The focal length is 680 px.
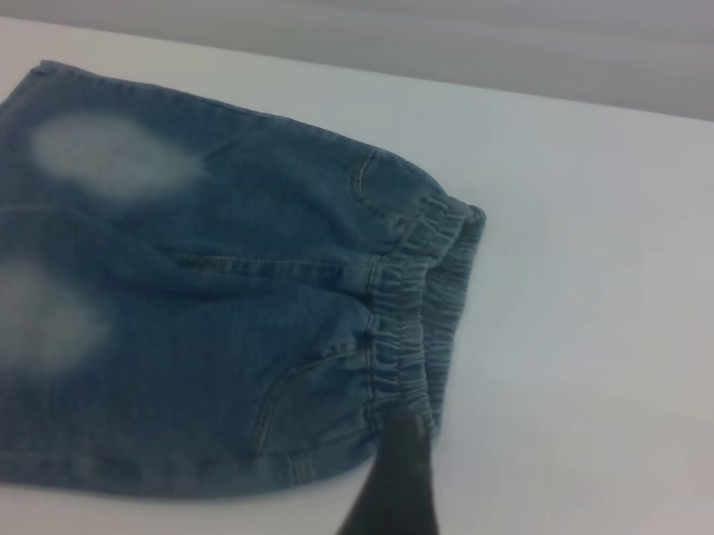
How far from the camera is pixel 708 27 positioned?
73.8cm

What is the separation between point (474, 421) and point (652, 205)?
0.952 feet

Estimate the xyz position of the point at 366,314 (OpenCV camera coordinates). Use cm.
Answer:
(1.2, 3.1, 51.1)

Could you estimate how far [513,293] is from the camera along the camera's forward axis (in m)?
0.552

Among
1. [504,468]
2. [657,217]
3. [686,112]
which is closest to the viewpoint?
[504,468]

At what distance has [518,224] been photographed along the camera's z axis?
1.986ft

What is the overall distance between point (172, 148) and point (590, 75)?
487mm

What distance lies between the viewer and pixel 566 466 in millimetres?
456

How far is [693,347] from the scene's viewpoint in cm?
51.9

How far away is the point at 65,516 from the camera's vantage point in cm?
43.0

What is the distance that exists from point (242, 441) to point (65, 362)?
0.147 m

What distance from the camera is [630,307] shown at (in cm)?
54.4

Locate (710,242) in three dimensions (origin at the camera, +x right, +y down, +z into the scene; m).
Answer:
(0.310, -0.027, 0.591)

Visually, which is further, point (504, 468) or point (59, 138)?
point (59, 138)

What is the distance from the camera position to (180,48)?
0.801 meters

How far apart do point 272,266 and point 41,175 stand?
0.821 feet

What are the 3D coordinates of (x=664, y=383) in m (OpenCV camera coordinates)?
(0.228, 0.080, 0.497)

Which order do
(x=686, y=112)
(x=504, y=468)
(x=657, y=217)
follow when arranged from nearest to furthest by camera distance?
(x=504, y=468) → (x=657, y=217) → (x=686, y=112)

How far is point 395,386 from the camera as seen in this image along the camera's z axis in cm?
47.9

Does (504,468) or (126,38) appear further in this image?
(126,38)

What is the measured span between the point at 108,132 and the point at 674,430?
0.561 meters

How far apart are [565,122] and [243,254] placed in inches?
14.58

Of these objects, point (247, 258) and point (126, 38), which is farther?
point (126, 38)
